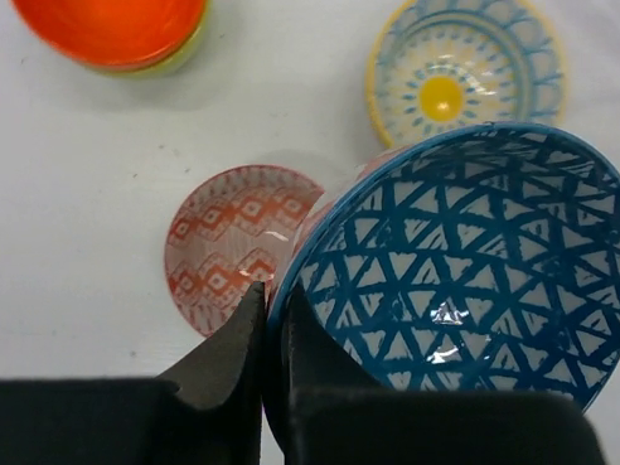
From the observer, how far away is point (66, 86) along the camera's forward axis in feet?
1.190

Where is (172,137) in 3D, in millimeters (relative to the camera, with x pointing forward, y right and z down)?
(361, -102, -70)

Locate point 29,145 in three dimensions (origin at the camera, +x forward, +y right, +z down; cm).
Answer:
(36.2, -21.0, -6.5)

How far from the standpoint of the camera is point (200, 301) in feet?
1.061

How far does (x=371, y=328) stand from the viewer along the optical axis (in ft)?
0.578

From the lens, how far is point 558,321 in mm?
165

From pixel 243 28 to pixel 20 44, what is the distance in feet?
0.554

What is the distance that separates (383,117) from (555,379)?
0.199 metres

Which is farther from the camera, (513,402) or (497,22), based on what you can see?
(497,22)

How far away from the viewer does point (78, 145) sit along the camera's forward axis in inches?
14.23

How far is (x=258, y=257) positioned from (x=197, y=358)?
25.9 cm

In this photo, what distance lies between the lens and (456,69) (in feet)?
1.103

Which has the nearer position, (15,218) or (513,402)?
(513,402)

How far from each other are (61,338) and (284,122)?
0.753 ft

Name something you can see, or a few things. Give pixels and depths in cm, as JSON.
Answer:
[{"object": "dark blue patterned bowl", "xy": [483, 265], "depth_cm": 17.5}]

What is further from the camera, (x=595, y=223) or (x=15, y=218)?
(x=15, y=218)

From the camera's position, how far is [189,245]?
1.062 feet

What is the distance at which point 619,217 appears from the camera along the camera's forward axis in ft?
0.467
